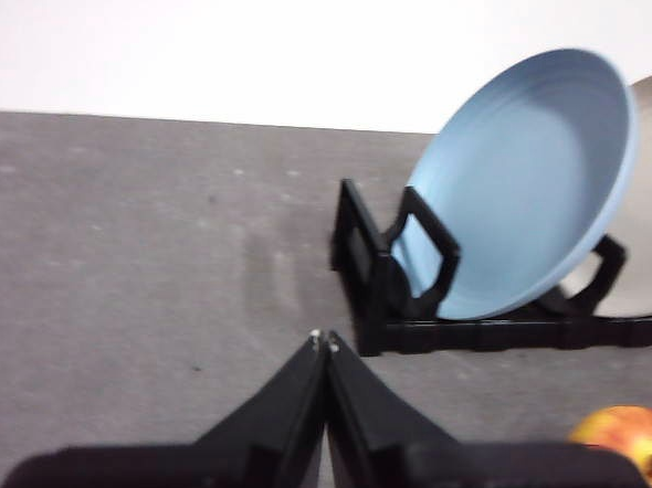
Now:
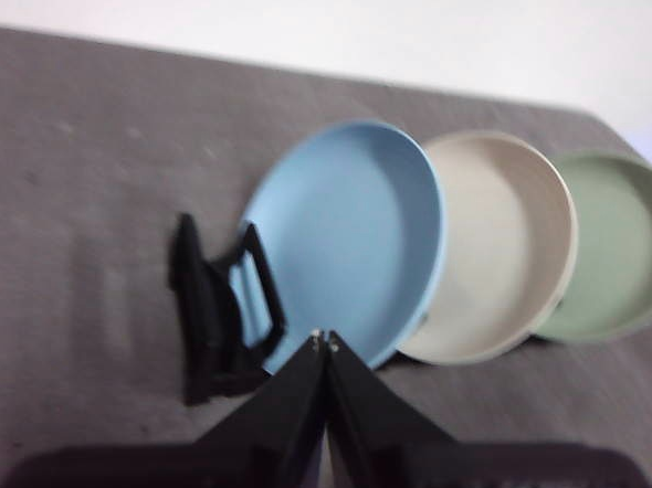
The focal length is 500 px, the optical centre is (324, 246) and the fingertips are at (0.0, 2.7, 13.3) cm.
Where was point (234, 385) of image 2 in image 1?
[403, 342]
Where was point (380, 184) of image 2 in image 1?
[555, 126]
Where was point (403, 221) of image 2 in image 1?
[582, 152]
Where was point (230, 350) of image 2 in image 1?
[397, 306]
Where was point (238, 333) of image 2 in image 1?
[405, 289]
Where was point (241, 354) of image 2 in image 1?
[412, 302]
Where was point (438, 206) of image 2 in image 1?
[626, 116]
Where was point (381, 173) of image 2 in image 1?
[555, 116]
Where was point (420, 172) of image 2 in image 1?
[604, 90]
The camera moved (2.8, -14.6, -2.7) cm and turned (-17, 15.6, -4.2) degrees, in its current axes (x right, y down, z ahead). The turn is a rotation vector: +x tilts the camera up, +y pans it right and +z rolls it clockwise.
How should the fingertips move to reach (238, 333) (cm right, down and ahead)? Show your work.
Same point in image 1: (405, 289)
Lens distortion: small
With the camera's turn undone = (405, 289) rotated by (17, -15.6, 4.2) degrees = (269, 139)
Disparity in y = 139 - 333 = -194 px
Pixels from centre = 139 - 246 = -107 px
Depth = (focal length × move down - pixels from centre × move ahead) / disparity = (500 × (-14.6) - (-107) × (-2.7)) / (-194) = (-7300 - 288.9) / (-194) = -7588.9 / (-194) = 39.1 cm
Right of the camera = (x - centre x) × depth / focal length = (238 - 324) × 39.1 / 500 = -6.7 cm
Down from the camera = (y - centre y) × depth / focal length = (333 - 246) × 39.1 / 500 = 6.8 cm
From the fingertips = (right, down, depth) - fingertips = (-6.7, 6.8, 39.1) - (0.0, 2.7, 13.3) = (-6.7, 4.1, 25.8) cm
Is that point where the fingertips would close? no
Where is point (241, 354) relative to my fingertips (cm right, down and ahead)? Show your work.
Same point in image 1: (412, 302)
Lens distortion: small
With the camera's turn undone = (412, 302) rotated by (17, -15.6, 4.2) degrees = (275, 153)
Disparity in y = 153 - 354 = -201 px
Pixels from centre = 153 - 246 = -93 px
Depth = (focal length × move down - pixels from centre × move ahead) / disparity = (500 × (-14.6) - (-93) × (-2.7)) / (-201) = (-7300 - 251.1) / (-201) = -7551.1 / (-201) = 37.6 cm
Right of the camera = (x - centre x) × depth / focal length = (241 - 324) × 37.6 / 500 = -6.2 cm
Down from the camera = (y - centre y) × depth / focal length = (354 - 246) × 37.6 / 500 = 8.1 cm
From the fingertips = (right, down, depth) - fingertips = (-6.2, 8.1, 37.6) - (0.0, 2.7, 13.3) = (-6.2, 5.4, 24.3) cm
Is that point where the fingertips would close? no
